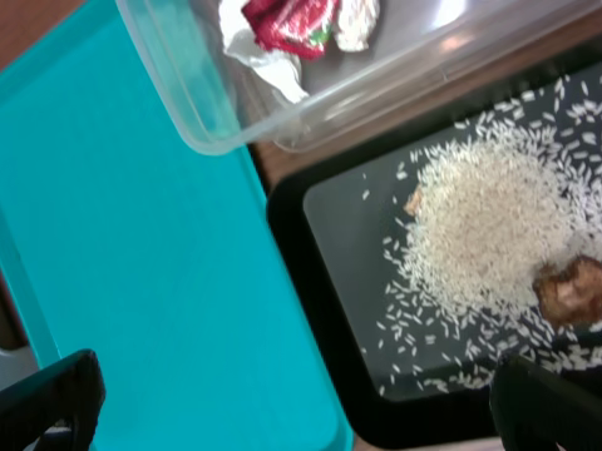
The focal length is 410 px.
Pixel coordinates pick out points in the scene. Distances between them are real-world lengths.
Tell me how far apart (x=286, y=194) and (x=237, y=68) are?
9.5cm

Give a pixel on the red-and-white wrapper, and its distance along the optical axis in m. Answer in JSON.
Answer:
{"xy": [299, 24], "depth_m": 0.229}

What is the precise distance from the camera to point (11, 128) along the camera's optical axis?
387mm

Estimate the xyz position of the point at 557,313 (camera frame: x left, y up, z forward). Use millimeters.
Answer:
(-144, -50, 229)

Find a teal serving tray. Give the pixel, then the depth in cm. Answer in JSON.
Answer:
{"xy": [112, 252], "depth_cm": 36.5}

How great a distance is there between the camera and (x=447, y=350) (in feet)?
0.897

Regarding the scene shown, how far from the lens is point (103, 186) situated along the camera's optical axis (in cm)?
35.7

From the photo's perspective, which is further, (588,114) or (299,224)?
(299,224)

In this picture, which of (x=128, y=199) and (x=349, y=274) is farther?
(x=128, y=199)

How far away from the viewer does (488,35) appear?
0.235 metres

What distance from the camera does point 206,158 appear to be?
1.037 ft

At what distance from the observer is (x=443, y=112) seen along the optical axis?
0.248 m

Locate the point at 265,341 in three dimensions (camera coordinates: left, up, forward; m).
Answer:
(0.028, -0.092, 0.323)

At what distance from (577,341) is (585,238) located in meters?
0.063

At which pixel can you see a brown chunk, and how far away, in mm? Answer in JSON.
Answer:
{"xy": [581, 288], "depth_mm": 223}

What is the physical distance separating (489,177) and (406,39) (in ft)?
0.323

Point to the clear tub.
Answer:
[374,88]

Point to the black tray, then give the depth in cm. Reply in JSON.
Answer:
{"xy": [336, 252], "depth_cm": 29.1}

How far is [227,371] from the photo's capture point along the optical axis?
1.117 feet

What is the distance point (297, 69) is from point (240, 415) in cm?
27.9

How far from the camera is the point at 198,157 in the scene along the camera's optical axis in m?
0.318
